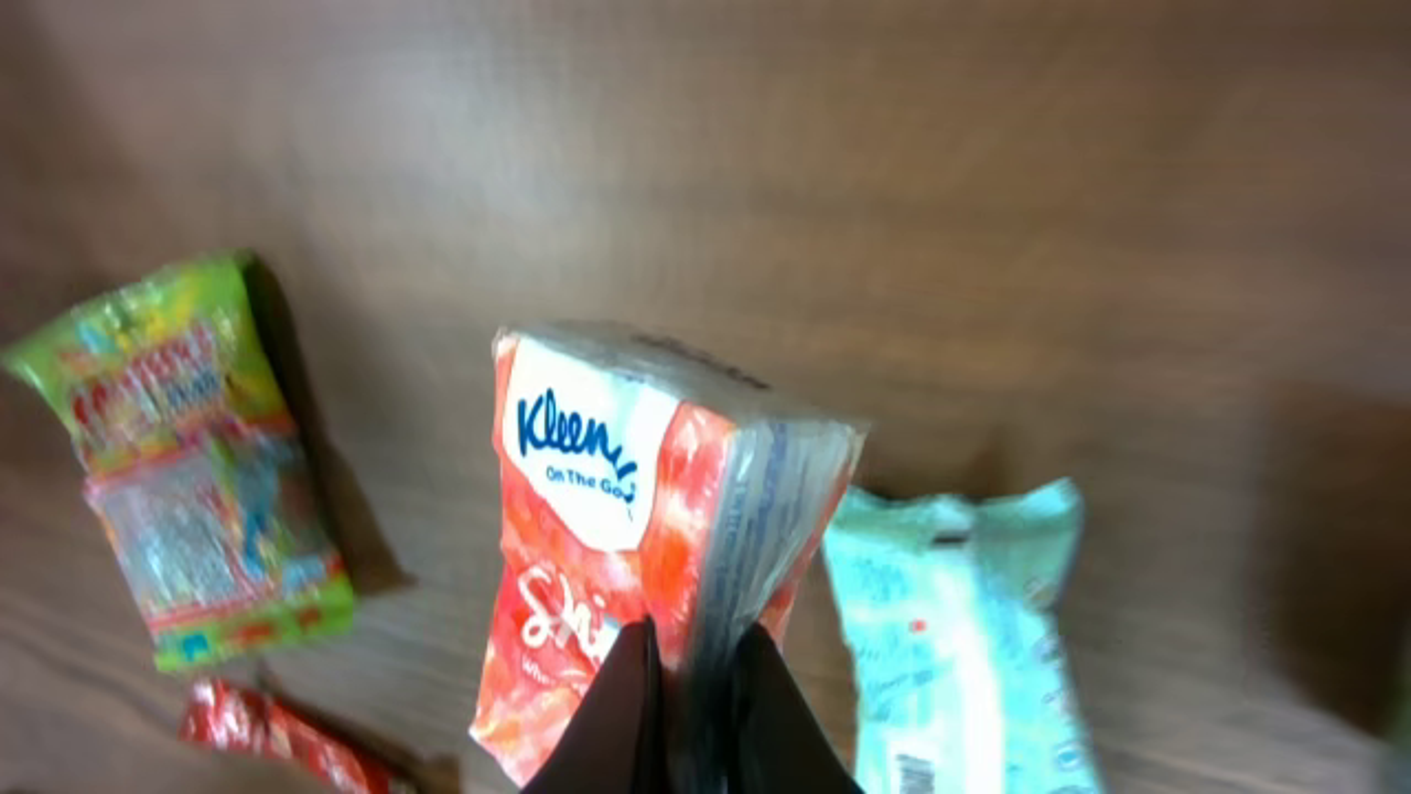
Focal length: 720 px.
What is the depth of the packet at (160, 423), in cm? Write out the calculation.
True size ~ 18.7 cm
Endpoints: (118, 291), (235, 655)
Size in the image = sqrt((235 - 118)**2 + (655 - 291)**2) = 382 px
Distance = focal length * true size / size in the image = 720 * 18.7 / 382 = 35.2 cm
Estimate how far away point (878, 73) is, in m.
0.240
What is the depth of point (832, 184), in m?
0.250
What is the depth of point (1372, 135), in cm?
20.4
